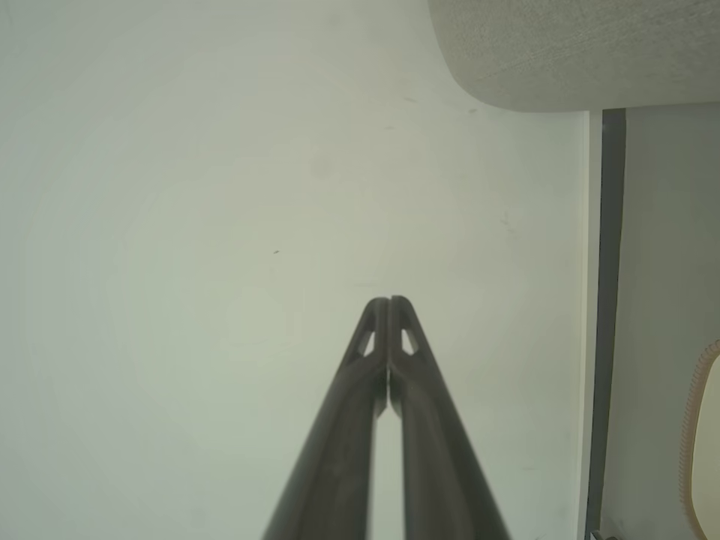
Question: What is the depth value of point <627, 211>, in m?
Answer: approx. 0.586 m

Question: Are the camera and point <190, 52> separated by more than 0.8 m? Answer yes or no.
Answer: no

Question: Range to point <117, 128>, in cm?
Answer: approx. 51.9 cm

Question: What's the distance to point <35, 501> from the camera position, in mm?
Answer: approx. 707 mm

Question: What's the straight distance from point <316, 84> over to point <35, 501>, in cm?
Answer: approx. 88.2 cm

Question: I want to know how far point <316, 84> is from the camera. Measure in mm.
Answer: approx. 508 mm

